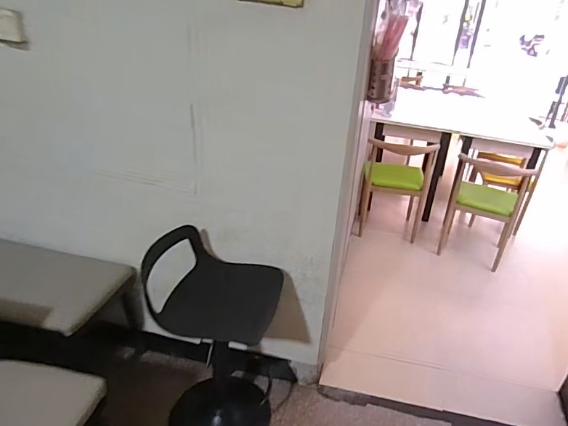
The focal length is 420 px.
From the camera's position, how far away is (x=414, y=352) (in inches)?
75.25

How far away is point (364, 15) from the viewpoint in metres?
1.069

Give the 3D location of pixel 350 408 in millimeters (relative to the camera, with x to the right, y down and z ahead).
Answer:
(272, 777, 1634)

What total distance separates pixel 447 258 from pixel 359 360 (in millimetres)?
1089

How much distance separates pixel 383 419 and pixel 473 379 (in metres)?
0.430

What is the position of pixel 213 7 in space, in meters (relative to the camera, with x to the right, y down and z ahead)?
(-0.180, -0.547, 1.174)

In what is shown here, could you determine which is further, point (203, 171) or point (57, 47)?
point (57, 47)

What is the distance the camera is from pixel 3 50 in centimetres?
168.3

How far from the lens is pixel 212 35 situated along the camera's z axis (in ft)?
3.999

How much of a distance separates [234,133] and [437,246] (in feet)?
5.825

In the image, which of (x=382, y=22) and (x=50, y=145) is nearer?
(x=382, y=22)

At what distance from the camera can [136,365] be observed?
5.923 ft

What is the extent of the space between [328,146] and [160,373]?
3.984ft

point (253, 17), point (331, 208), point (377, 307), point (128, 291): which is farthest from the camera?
point (377, 307)

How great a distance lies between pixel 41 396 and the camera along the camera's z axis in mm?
1158

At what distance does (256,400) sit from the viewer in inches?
61.87

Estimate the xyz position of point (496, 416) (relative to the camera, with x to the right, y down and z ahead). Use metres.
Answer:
(0.849, 0.807, 1.573)

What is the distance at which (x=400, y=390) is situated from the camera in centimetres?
168.0

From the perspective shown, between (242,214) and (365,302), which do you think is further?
(365,302)

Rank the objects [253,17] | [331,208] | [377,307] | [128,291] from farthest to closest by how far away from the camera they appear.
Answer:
[377,307]
[128,291]
[331,208]
[253,17]

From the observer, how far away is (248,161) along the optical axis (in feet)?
4.567

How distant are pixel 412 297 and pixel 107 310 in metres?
1.565

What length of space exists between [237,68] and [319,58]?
249mm
